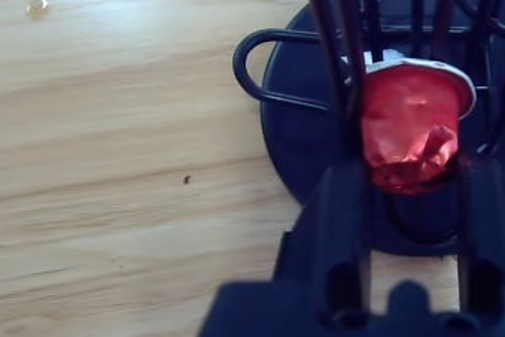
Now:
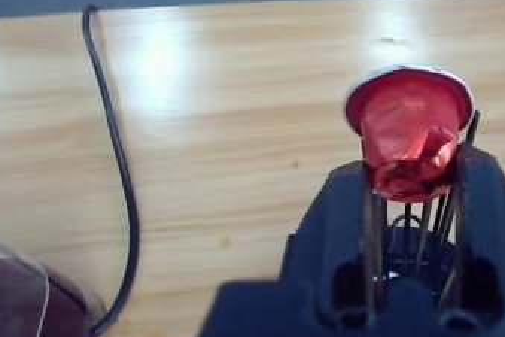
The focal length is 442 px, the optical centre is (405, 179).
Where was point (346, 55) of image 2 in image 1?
out of view
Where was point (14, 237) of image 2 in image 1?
out of view
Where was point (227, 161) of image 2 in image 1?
out of view
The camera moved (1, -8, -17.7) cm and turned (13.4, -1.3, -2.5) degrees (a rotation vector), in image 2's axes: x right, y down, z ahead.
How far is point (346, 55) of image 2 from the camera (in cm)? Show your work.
Match in image 1: out of view, so can't triangulate
Depth by eye ≈ 46.8 cm
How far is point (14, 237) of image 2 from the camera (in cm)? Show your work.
Match in image 1: out of view, so can't triangulate
Depth by eye ≈ 35.2 cm
